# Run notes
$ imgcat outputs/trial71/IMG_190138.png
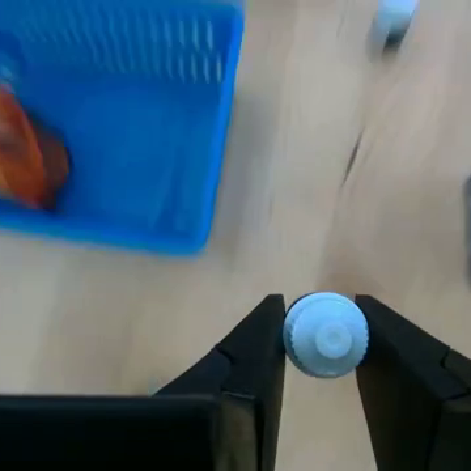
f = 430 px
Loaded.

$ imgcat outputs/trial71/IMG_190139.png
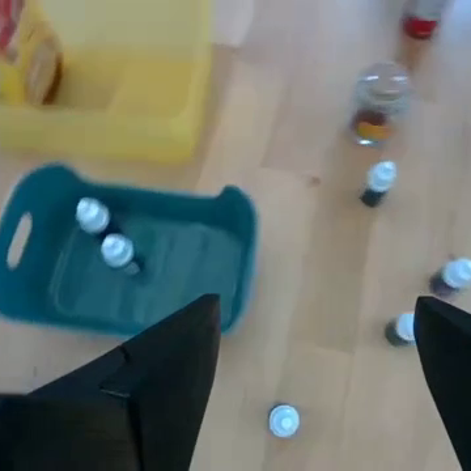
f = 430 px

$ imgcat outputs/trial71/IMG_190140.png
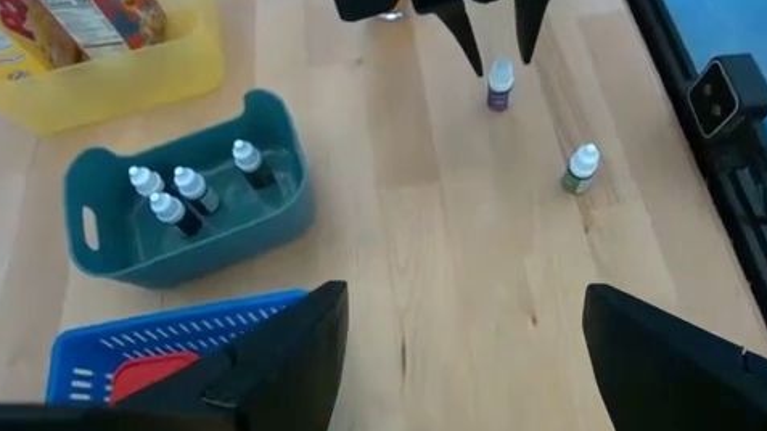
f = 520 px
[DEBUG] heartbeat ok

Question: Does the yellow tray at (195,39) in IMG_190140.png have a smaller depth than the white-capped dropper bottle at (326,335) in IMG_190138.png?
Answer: No

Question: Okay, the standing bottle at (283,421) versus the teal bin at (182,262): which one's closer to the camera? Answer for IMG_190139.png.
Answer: standing bottle

